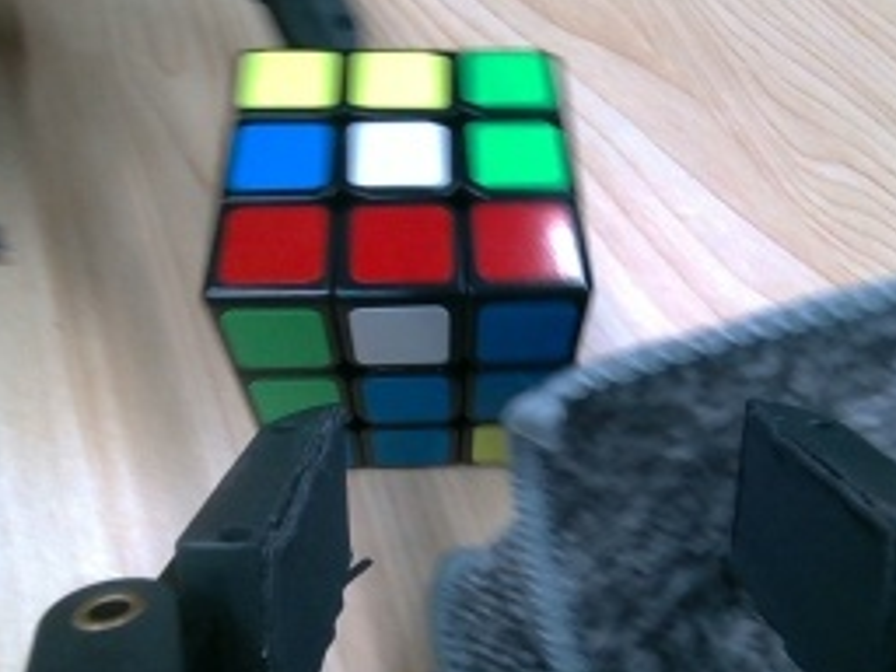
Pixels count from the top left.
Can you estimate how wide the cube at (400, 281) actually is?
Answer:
~48 mm
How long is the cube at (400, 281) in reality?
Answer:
~76 mm
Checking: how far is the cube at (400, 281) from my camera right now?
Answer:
~99 mm
